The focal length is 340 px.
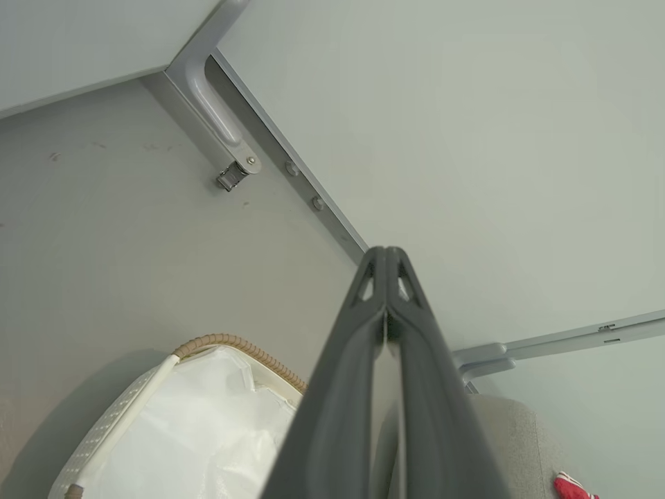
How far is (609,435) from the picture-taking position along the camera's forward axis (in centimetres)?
92.4

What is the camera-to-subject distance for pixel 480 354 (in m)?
0.882

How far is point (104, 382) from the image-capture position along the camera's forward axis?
42.7 centimetres

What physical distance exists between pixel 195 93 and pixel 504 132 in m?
0.511

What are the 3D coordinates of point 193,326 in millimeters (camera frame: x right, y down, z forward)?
(-202, 113, 526)

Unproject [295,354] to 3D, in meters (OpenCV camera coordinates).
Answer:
(-0.067, 0.195, 0.645)

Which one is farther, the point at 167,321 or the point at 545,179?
the point at 545,179

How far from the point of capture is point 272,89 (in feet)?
2.104

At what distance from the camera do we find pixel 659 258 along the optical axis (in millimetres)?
572

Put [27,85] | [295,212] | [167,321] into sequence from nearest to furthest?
[27,85] → [167,321] → [295,212]

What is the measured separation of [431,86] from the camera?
538 mm

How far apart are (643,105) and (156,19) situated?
678 mm

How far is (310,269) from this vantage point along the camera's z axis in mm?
745

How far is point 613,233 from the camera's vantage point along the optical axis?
1.884ft

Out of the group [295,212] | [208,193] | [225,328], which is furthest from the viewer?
[295,212]

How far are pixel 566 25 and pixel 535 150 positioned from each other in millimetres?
190

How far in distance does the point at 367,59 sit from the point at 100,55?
369 mm

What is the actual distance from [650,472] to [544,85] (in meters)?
1.329

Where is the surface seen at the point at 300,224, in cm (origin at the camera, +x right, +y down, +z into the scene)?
(-6.8, -5.6, 77.2)

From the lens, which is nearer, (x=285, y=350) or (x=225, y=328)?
(x=225, y=328)

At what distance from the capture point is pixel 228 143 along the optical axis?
591mm

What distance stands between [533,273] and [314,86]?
0.591 m
